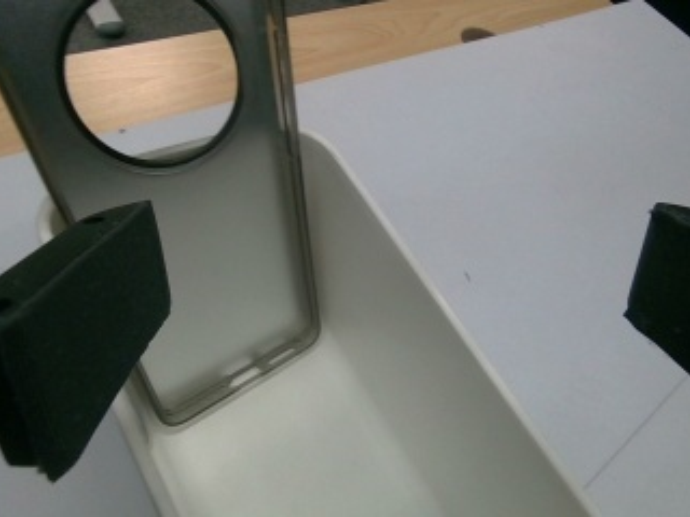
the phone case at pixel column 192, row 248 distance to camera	17.2 centimetres.
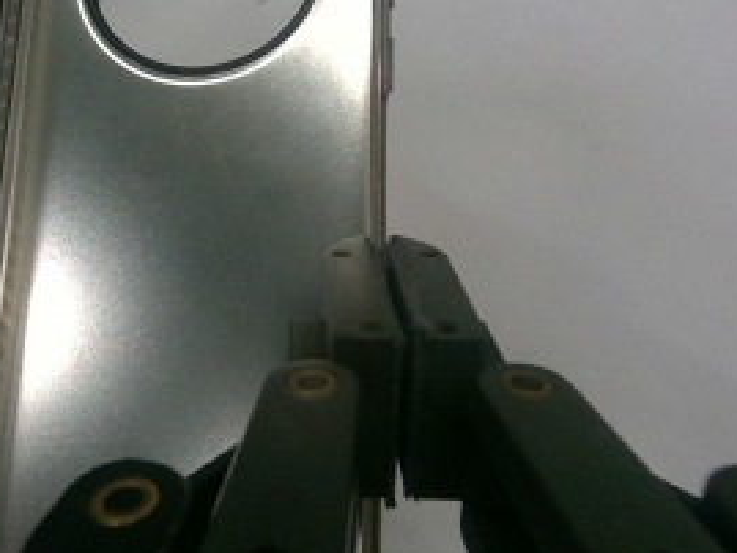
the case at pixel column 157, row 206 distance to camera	9.8 centimetres.
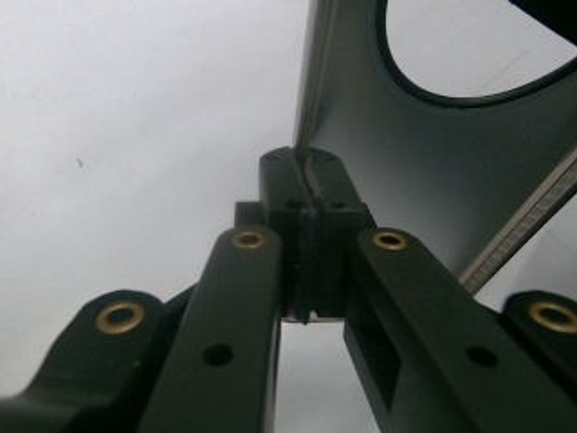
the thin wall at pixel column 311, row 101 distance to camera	10.4 centimetres.
